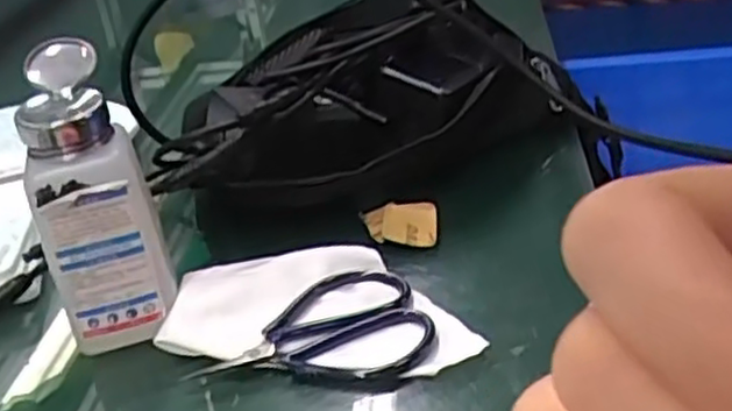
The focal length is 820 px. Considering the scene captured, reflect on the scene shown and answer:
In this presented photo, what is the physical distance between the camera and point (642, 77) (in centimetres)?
80.0

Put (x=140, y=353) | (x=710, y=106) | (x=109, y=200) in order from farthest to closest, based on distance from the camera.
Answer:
1. (x=710, y=106)
2. (x=140, y=353)
3. (x=109, y=200)

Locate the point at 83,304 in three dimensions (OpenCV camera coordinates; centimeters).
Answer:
(-13.7, 4.8, 40.0)

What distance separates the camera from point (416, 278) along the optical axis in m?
0.44

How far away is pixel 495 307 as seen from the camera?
41.3 centimetres

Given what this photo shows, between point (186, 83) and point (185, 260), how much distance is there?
97.7 cm

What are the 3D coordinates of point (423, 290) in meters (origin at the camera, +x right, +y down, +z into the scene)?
(0.030, 0.045, 0.432)

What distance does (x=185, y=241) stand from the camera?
56.9cm

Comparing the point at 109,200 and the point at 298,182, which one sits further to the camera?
the point at 298,182

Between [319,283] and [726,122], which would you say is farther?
[726,122]

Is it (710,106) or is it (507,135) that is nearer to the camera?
(507,135)

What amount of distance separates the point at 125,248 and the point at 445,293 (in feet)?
0.53

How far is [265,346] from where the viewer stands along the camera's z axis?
40.0 centimetres

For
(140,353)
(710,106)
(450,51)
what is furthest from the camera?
(710,106)

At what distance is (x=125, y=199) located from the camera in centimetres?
38.1

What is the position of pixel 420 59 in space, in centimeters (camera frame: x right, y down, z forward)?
(3.7, -9.9, 55.1)

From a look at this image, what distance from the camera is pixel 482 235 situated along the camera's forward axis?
0.49m

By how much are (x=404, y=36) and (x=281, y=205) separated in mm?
147

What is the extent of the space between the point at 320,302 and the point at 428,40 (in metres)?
0.21

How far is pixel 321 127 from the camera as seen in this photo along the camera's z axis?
1.612ft

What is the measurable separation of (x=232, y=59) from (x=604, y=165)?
1.06 m

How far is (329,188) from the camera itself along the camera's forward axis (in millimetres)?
475

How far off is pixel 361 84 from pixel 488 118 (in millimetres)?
88
